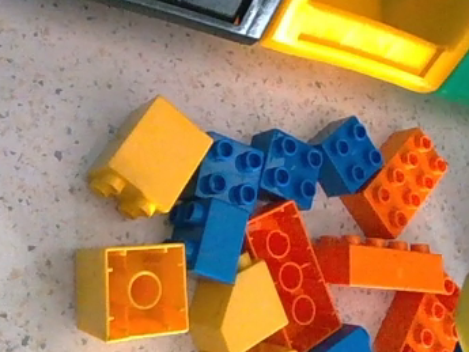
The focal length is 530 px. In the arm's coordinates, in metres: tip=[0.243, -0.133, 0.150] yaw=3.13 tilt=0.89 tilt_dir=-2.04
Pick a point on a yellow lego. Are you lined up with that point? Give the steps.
Yellow lego: pixel (151, 159)
Spot straight below the gripper: (27, 278)
Gap right in the picture ≈ 0.038 m
Gap up in the picture ≈ 0.046 m
Picture right, in the arm's axes = (cos(yaw), sin(yaw)) = (cos(3.13), sin(3.13)) = (-1.000, 0.012)
Picture up, in the arm's axes = (-sin(yaw), cos(yaw)) = (-0.012, -1.000)
Move = gap right × picture right + gap up × picture up = 0.038 × (-1.000, 0.012) + 0.046 × (-0.012, -1.000) = (-0.039, -0.046) m
Target = tip + move = (0.243, -0.133) + (-0.039, -0.046) = (0.204, -0.179) m
Length of the move = √((-0.039)² + (-0.046)²) = 0.060 m
Lined up (within 0.02 m)? 0.060 ≥ 0.02, so no
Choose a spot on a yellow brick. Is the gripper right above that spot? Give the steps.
Yellow brick: pixel (235, 315)
Spot straight below the gripper: (27, 278)
Gap right in the picture ≈ 0.078 m
Gap up in the picture ≈ -0.014 m
Picture right, in the arm's axes = (cos(yaw), sin(yaw)) = (cos(3.13), sin(3.13)) = (-1.000, 0.012)
Picture up, in the arm's axes = (-sin(yaw), cos(yaw)) = (-0.012, -1.000)
Move = gap right × picture right + gap up × picture up = 0.078 × (-1.000, 0.012) + (-0.014) × (-0.012, -1.000) = (-0.078, 0.015) m
Target = tip + move = (0.243, -0.133) + (-0.078, 0.015) = (0.165, -0.118) m
Length of the move = √((-0.078)² + 0.015²) = 0.079 m
Lined up (within 0.02 m)? 0.079 ≥ 0.02, so no
